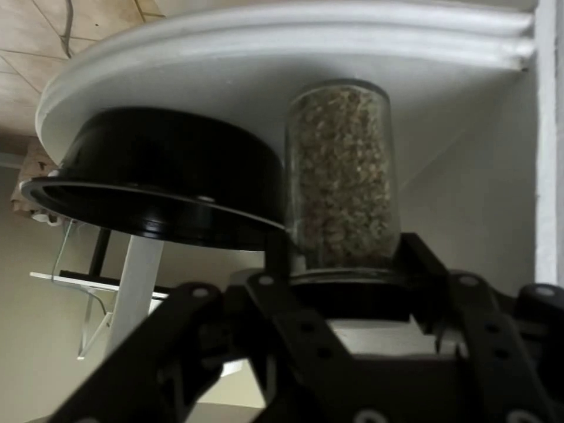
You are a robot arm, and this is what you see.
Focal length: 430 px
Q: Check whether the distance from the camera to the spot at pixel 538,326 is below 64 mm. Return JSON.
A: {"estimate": false}
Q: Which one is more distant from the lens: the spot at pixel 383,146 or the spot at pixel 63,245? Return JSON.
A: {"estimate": "spot at pixel 63,245"}
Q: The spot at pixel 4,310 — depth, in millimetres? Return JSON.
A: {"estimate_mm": 2408}
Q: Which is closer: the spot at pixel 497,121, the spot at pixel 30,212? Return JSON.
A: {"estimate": "spot at pixel 497,121"}
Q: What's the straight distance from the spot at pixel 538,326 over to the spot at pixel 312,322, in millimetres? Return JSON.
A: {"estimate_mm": 64}
